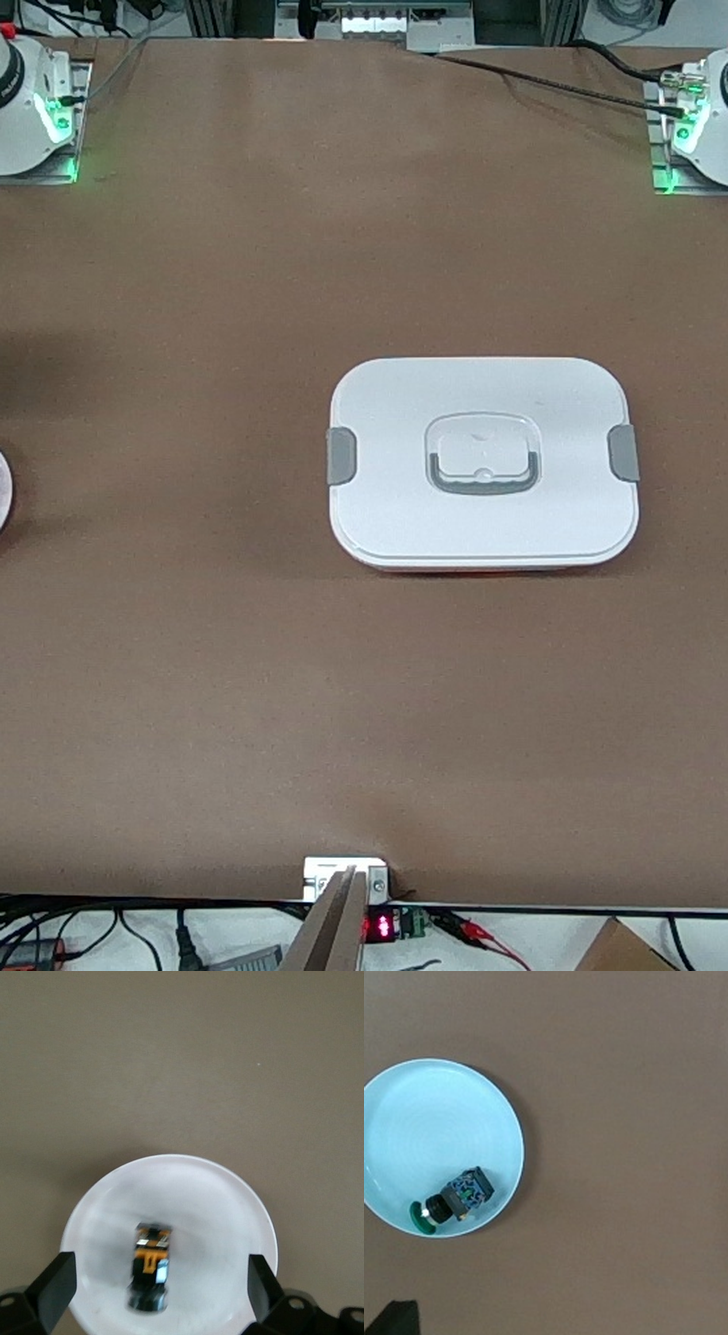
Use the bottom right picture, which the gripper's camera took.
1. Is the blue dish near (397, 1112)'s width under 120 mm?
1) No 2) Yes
1
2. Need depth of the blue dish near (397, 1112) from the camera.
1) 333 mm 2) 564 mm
2
